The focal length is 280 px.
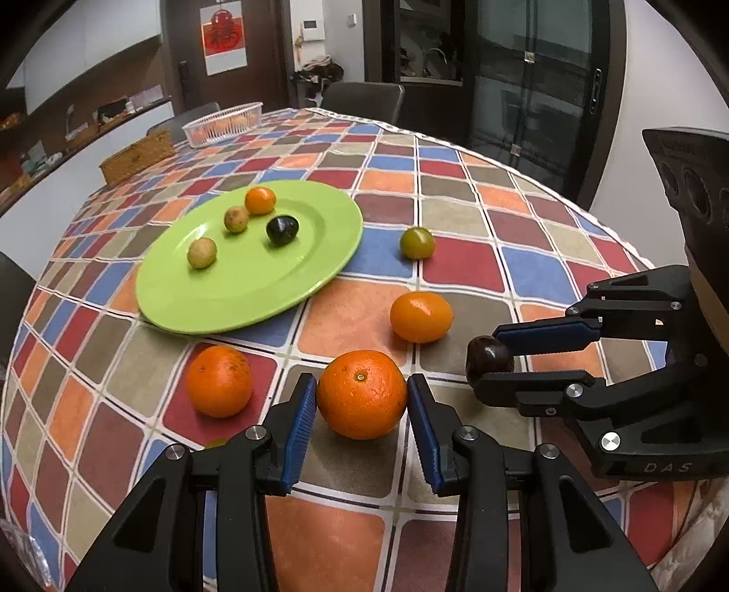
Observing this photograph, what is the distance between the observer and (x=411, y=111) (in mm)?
1739

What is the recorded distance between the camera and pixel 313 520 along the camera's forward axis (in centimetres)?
10.6

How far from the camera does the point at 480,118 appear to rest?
3.542ft

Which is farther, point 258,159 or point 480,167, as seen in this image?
point 258,159

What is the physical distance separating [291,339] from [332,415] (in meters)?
0.079

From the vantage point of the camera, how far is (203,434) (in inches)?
5.23

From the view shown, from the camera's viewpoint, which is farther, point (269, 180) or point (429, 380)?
point (269, 180)

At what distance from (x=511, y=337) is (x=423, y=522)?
0.104m

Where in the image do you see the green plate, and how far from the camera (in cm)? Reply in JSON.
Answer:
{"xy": [237, 300], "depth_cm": 18.4}

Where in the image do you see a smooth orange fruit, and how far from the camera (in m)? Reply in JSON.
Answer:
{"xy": [422, 315], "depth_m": 0.155}

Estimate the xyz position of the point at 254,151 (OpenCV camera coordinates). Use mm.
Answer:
(-216, -322, 475)

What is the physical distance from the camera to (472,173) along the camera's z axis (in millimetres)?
359

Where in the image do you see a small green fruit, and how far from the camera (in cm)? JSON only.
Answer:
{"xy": [416, 242], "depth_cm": 21.1}

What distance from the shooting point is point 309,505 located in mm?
111

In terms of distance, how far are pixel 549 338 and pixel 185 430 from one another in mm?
209

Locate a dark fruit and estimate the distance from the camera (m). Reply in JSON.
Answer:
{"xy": [487, 359], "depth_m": 0.122}

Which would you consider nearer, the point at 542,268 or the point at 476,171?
the point at 542,268

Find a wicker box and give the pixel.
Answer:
(137, 154)

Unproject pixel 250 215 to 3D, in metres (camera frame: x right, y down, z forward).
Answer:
(-0.120, -0.103, 0.275)

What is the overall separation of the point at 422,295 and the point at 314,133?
557 mm

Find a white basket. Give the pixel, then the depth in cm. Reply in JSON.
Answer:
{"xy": [223, 123], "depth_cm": 56.9}

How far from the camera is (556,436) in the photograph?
0.405ft

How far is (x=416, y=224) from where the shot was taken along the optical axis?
26.0cm
